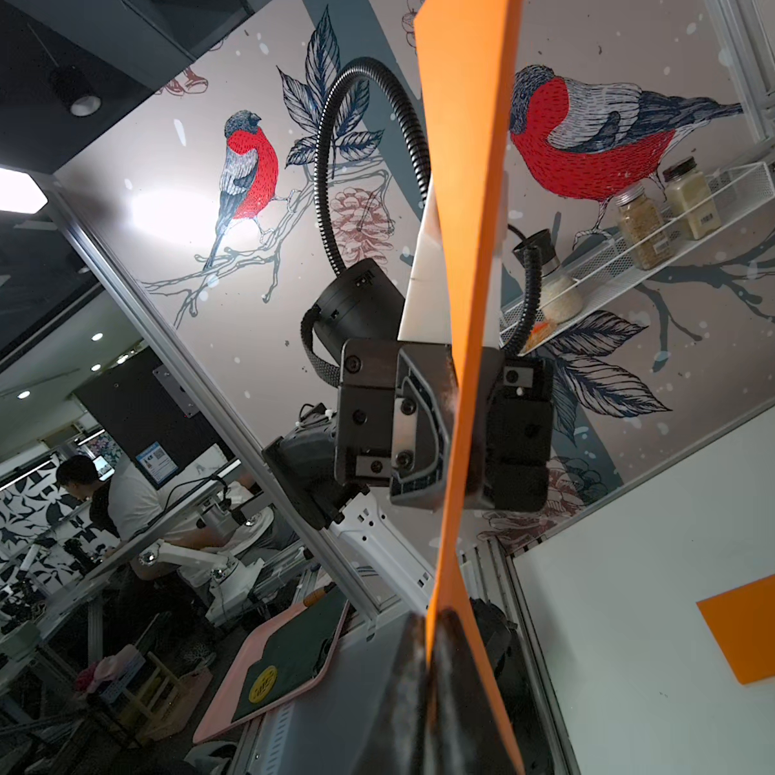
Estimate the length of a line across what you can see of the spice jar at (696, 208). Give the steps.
Physical size ≈ 10.6 cm
Edges: (674, 165), (709, 232)
Size in the image = √((709 - 674)² + (232 - 165)²) = 76 px
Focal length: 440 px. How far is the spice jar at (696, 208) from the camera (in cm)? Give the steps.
Depth = focal length × physical size / size in the image = 440 × 10.6 / 76 = 61.4 cm
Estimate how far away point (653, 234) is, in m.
0.64
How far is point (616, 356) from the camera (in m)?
0.81
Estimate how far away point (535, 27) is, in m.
0.68
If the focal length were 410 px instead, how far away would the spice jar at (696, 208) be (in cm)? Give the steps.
Depth = focal length × physical size / size in the image = 410 × 10.6 / 76 = 57.2 cm
